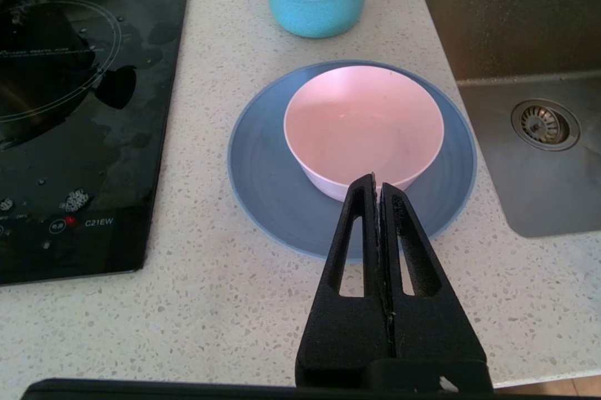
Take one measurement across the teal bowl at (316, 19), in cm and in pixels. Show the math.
True size ≈ 9.1 cm
Endpoints: (275, 19), (359, 19)
Apparent size = 359 − 275 = 84 px
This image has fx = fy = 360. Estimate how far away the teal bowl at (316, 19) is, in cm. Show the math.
Distance = focal length × true size ÷ apparent size = 360 × 9.1 ÷ 84 = 39.0 cm
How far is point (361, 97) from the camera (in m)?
0.31
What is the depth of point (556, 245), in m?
0.28
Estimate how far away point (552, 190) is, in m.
0.57
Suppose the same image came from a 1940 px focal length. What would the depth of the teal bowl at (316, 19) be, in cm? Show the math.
Distance = focal length × true size ÷ apparent size = 1940 × 9.1 ÷ 84 = 210.2 cm
